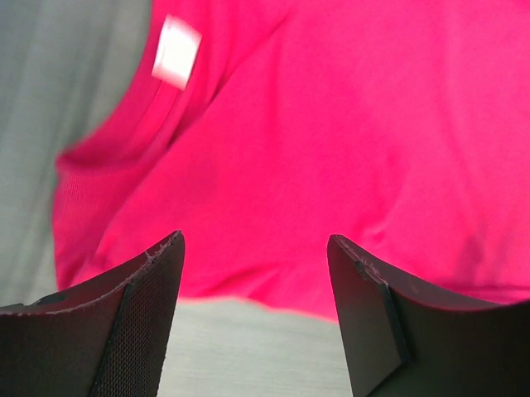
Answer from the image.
In photo terms, if a rope tied to the pink fabric at [368, 121] is pulled leftwards, does the pink fabric at [368, 121] move toward the centre or away from the centre?
Answer:
toward the centre
If the photo were rotated 360 degrees, which side would the pink fabric at [368, 121] end up on, right or left?
Answer:
right
